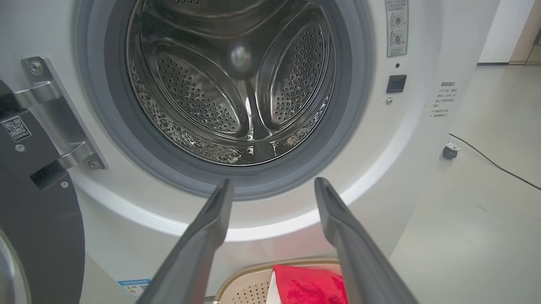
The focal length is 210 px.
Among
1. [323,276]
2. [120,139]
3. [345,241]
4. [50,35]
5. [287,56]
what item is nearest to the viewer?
[345,241]

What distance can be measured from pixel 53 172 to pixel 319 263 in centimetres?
40.6

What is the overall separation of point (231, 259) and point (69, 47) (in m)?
0.356

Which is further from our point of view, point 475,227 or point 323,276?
point 475,227

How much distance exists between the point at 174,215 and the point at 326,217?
0.298 m

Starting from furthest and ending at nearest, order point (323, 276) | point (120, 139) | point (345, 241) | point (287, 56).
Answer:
point (287, 56)
point (323, 276)
point (120, 139)
point (345, 241)

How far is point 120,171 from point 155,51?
376mm

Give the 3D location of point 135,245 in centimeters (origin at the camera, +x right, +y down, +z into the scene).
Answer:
(-21.4, 13.1, 32.1)

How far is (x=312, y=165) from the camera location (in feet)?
0.962

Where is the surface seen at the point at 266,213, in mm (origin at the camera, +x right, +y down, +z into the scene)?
(-7, 83, 336)

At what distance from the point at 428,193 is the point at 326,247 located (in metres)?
0.568

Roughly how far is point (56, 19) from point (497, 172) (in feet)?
4.240

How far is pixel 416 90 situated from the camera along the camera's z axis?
0.248m

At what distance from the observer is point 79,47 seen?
7.51 inches

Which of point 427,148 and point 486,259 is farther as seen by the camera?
point 486,259

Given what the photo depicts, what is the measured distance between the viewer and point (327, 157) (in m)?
0.290

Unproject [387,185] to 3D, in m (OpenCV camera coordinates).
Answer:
(0.176, 0.036, 0.312)

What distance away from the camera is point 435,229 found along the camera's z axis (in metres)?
0.593

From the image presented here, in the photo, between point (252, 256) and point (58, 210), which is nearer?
point (58, 210)

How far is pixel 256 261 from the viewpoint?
0.375 m

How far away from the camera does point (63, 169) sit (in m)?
0.218

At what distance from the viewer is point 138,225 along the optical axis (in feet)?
0.978

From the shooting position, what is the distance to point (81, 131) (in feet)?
0.768
